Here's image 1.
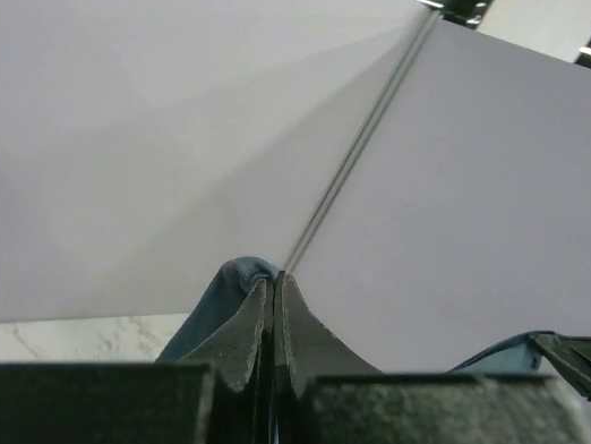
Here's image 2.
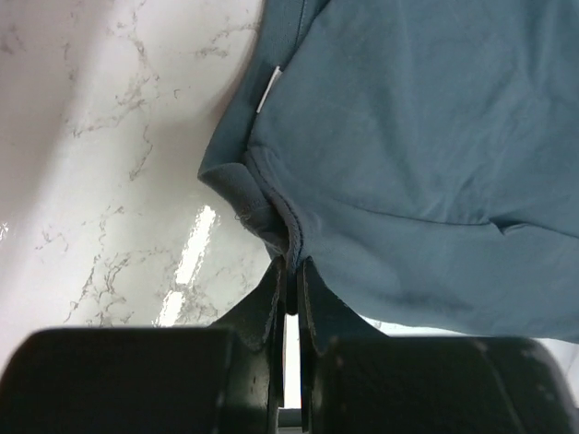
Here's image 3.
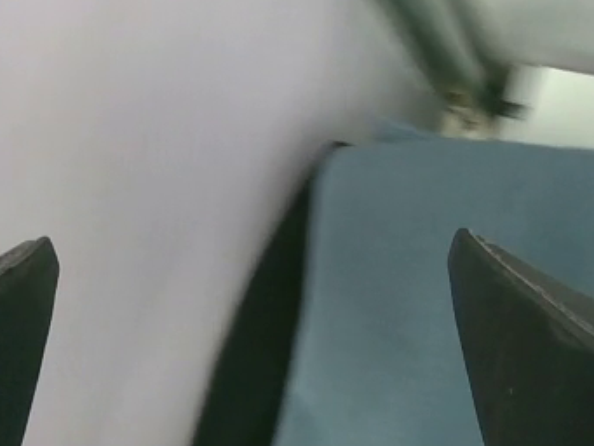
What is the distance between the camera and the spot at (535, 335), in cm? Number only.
10.7
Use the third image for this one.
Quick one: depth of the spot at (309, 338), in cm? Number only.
25.3
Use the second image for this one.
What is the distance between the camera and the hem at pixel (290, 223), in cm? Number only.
14.6
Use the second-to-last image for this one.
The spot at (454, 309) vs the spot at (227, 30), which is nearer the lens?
spot at (227, 30)
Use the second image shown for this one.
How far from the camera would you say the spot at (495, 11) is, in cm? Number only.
23.8
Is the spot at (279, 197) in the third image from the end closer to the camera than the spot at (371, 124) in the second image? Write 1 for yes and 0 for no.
0
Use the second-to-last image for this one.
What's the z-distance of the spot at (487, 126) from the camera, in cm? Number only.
26.3
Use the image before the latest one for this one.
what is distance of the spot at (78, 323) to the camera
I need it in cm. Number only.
19.4
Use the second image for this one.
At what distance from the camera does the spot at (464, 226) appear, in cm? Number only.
27.7
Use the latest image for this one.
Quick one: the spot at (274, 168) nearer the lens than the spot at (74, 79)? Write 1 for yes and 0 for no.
0
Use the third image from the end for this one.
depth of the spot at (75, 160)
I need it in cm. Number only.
76.7
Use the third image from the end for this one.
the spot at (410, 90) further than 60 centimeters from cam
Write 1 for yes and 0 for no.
1
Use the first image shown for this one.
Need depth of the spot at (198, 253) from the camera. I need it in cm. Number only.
107.2
